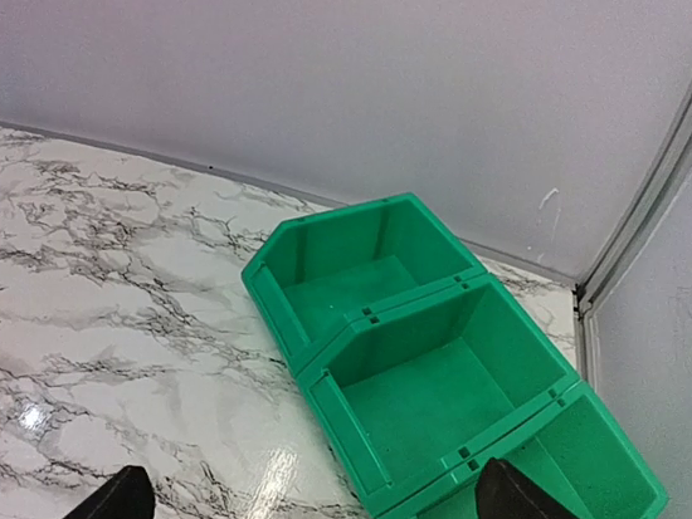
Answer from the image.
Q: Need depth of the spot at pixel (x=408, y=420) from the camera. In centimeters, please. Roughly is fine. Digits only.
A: 33
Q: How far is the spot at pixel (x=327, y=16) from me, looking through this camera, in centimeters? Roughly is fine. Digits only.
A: 41
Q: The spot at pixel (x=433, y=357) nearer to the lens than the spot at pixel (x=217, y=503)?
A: no
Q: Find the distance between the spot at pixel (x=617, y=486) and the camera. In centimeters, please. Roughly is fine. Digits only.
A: 25
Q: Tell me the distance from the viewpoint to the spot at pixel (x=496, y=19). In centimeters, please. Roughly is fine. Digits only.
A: 36
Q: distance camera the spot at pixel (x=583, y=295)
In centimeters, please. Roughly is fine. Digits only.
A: 51
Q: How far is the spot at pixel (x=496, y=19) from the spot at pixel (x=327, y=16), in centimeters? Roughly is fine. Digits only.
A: 17
